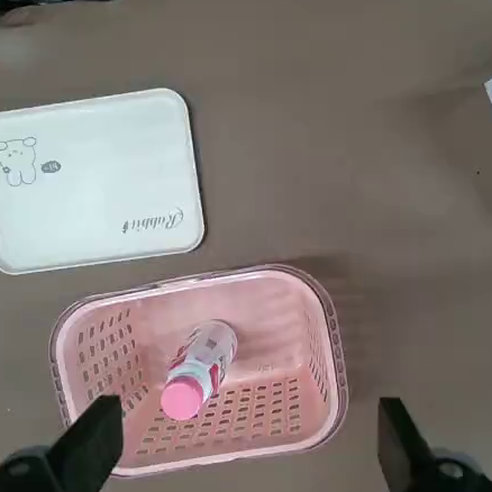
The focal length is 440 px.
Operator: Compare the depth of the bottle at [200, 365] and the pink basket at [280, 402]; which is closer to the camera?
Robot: Between the bottle at [200, 365] and the pink basket at [280, 402], the one closer to the camera is the bottle.
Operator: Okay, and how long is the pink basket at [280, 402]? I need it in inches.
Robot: The actual length of the pink basket at [280, 402] is close to 11.7 in.
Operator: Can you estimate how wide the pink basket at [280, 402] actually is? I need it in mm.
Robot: The breadth of the pink basket at [280, 402] is about 200 mm.
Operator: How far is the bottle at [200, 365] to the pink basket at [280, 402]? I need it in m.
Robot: From the bottle at [200, 365] to the pink basket at [280, 402] it is 0.142 m.
